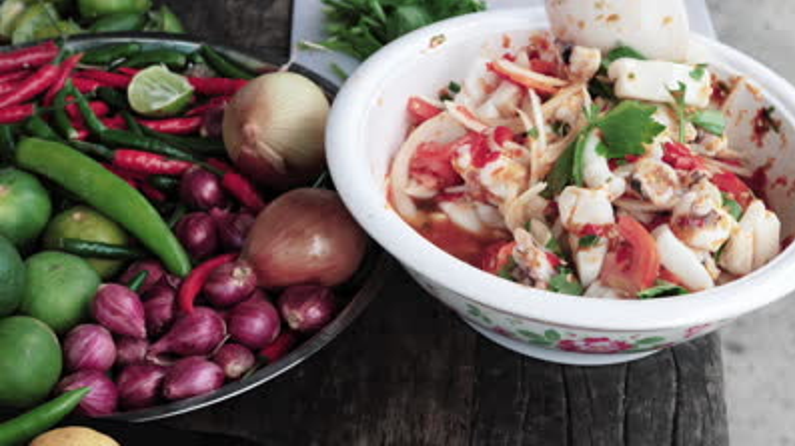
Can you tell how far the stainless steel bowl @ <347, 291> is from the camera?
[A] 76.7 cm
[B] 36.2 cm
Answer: A
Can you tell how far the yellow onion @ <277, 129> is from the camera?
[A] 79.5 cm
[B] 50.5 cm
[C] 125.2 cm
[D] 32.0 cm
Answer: A
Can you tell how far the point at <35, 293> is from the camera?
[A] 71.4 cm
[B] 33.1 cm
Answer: A
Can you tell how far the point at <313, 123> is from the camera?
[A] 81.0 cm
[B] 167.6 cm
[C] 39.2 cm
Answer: A
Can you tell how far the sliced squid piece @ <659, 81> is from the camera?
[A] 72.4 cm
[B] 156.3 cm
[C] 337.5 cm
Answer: A
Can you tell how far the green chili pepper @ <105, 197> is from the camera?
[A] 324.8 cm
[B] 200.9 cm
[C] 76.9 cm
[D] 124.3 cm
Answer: C
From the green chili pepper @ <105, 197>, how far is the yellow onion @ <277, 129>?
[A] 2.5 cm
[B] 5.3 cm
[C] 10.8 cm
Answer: C
